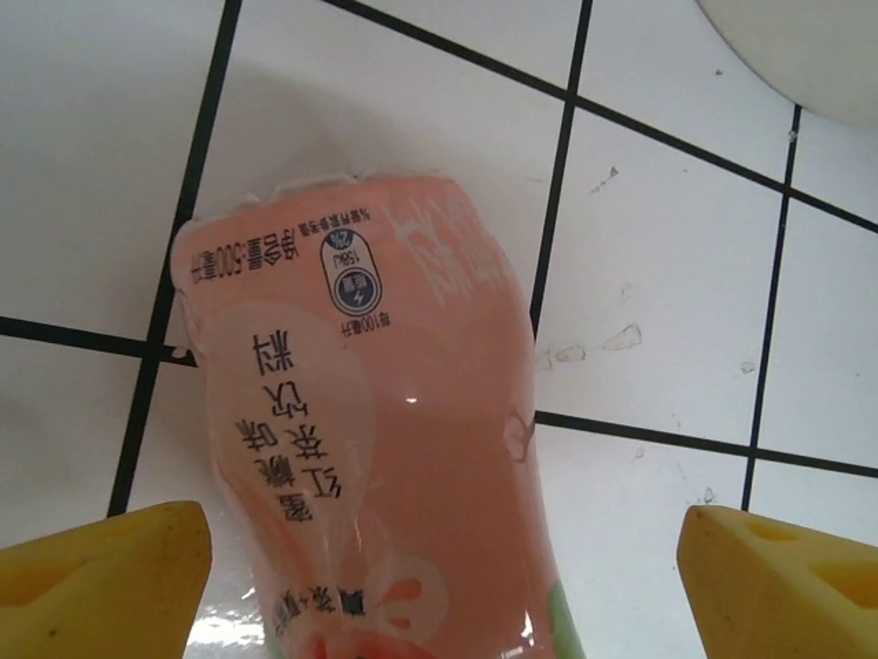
the pink-labelled bottle near (372, 455) L/R	left
